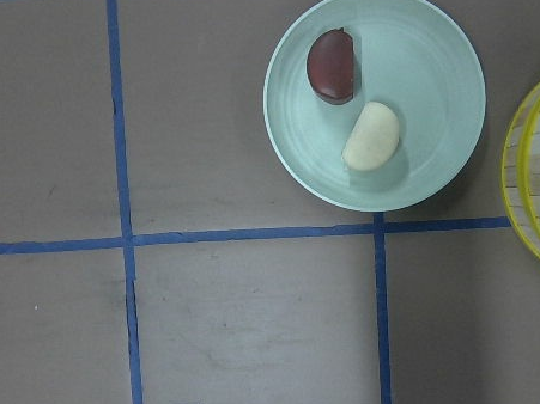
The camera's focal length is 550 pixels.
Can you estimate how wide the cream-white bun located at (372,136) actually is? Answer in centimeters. 4.1
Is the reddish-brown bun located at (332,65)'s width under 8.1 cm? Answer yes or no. Yes.
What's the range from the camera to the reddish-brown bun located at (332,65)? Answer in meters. 0.478
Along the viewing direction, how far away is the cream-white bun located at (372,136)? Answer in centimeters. 48.2
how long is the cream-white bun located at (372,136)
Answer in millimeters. 62
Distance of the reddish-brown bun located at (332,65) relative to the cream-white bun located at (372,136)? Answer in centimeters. 7.1
